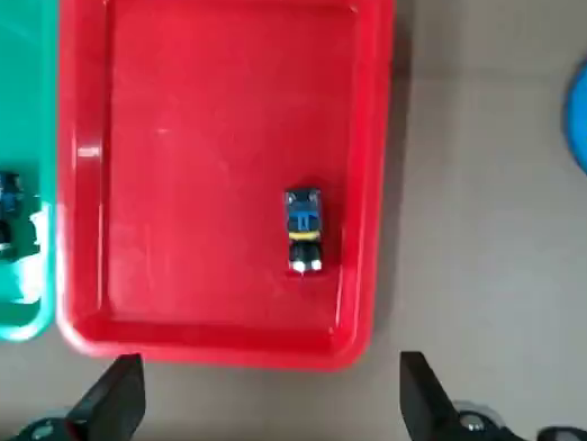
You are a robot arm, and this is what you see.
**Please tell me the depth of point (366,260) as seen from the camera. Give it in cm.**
Around 35.7 centimetres.

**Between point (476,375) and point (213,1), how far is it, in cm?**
Around 40.3 centimetres, point to point.

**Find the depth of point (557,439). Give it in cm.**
It's roughly 9.0 centimetres from the lens.

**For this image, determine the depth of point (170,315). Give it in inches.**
About 15.7 inches from the camera.

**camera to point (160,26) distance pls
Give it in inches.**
The camera is 14.3 inches from point (160,26).

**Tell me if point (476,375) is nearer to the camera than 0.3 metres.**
No.

